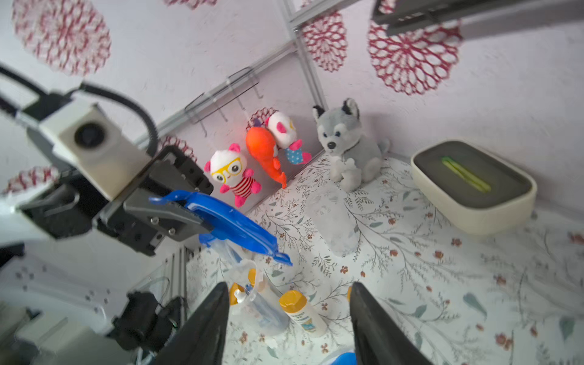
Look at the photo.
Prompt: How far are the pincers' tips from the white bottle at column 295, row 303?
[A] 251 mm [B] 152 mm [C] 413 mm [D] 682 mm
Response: A

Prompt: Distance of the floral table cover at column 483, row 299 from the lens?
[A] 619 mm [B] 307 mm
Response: B

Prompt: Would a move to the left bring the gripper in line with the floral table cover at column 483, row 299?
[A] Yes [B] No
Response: B

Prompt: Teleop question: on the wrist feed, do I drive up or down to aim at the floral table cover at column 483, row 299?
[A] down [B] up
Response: A

